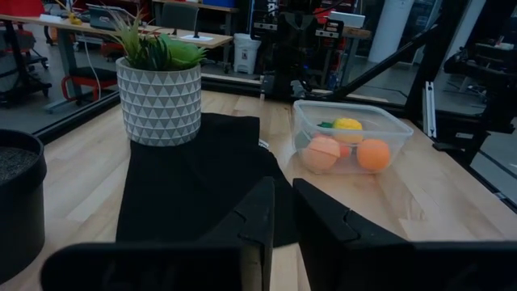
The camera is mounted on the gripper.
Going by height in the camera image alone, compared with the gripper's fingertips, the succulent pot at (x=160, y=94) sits higher.
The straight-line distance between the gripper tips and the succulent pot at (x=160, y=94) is 350 millimeters.
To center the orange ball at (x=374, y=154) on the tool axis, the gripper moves 169 millimeters to the right and 95 millimeters down.
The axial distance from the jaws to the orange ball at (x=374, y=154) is 288 millimeters.
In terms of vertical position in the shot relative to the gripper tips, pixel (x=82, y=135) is further up.
